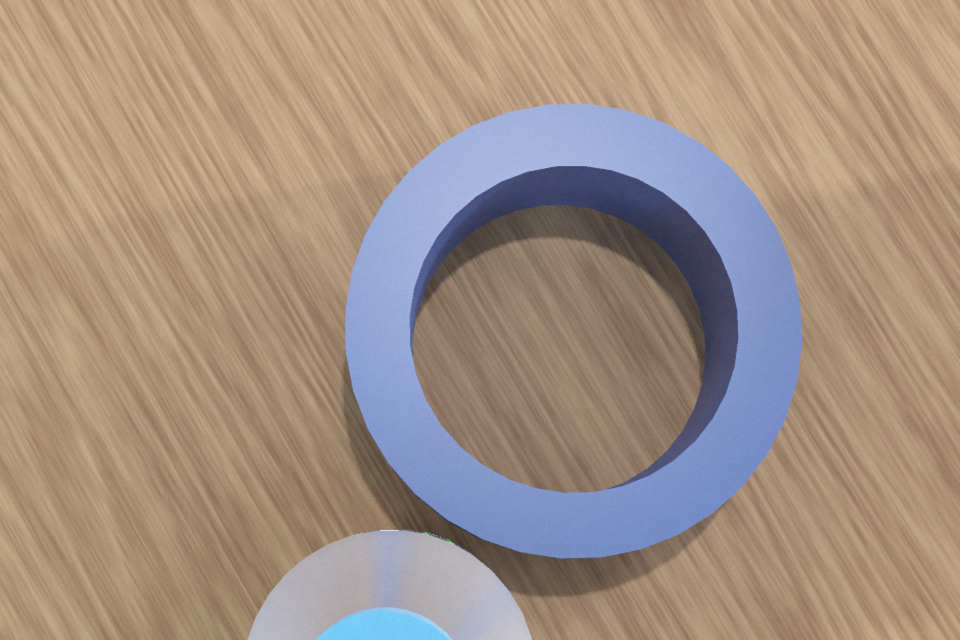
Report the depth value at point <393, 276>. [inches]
15.2 in
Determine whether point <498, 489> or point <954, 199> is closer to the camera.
point <498, 489>
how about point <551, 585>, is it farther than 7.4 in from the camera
yes
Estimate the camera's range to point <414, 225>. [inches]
15.3 in
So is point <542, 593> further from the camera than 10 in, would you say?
yes
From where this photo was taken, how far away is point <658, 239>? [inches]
17.0 in
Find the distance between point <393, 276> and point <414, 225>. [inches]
0.5 in
